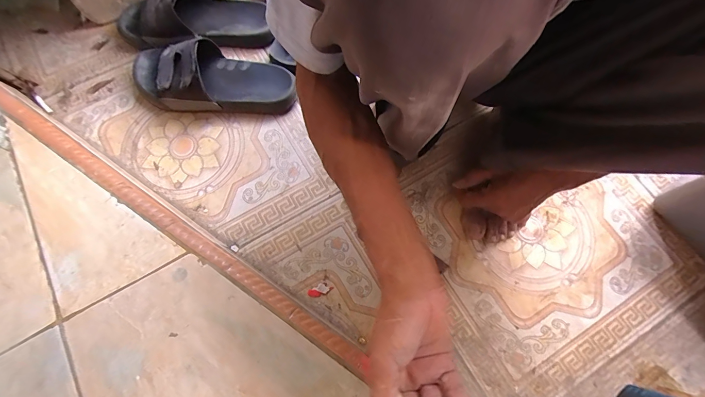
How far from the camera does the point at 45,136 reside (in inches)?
19.70

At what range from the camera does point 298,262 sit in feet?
1.637

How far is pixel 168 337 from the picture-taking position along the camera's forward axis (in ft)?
1.304

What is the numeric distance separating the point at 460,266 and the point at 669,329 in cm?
30.1

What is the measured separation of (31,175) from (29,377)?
10.09 inches

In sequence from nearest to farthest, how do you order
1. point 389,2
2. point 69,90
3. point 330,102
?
1. point 389,2
2. point 330,102
3. point 69,90

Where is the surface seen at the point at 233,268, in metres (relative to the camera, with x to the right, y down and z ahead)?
(-0.150, 0.088, 0.429)

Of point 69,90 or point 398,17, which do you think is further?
point 69,90

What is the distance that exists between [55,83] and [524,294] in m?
0.857

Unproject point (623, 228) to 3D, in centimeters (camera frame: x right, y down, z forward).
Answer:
(42.1, 4.6, 52.8)

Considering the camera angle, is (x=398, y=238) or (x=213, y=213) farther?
(x=213, y=213)

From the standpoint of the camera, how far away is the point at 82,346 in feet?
1.305

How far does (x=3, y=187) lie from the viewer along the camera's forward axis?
0.470m

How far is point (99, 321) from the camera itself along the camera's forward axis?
406 millimetres

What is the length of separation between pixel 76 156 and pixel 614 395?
0.806m

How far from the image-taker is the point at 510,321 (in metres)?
0.478

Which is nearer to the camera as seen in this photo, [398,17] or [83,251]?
[398,17]

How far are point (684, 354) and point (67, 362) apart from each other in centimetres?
79.1

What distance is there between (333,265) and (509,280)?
0.258 metres

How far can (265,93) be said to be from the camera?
565 mm

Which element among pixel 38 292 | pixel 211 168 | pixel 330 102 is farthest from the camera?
pixel 211 168

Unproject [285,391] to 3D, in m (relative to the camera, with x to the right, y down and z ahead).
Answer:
(-0.076, 0.217, 0.383)

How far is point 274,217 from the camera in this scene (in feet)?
1.705
